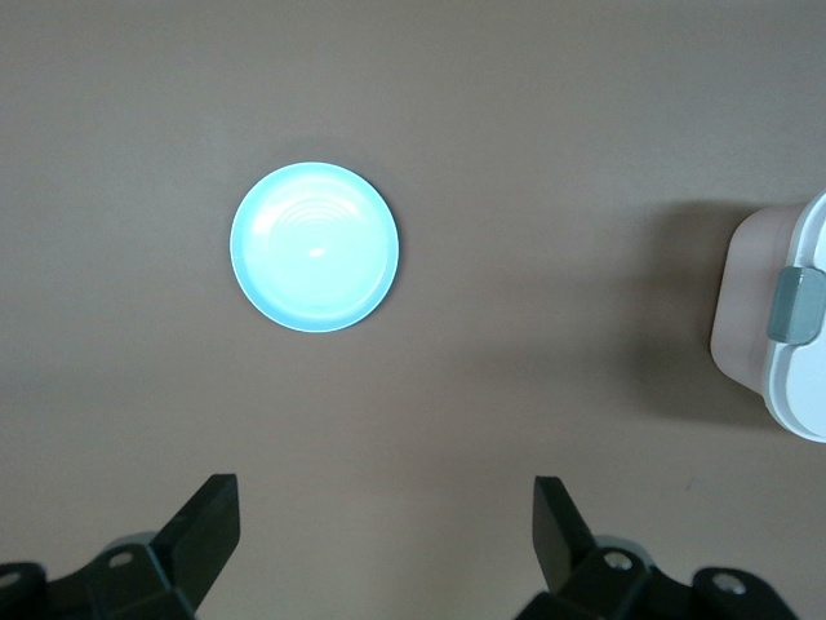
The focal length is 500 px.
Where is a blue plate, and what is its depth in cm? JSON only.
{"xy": [314, 238], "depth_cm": 55.8}
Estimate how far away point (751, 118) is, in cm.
53.9
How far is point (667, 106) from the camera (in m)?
0.539
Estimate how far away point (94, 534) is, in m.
0.623
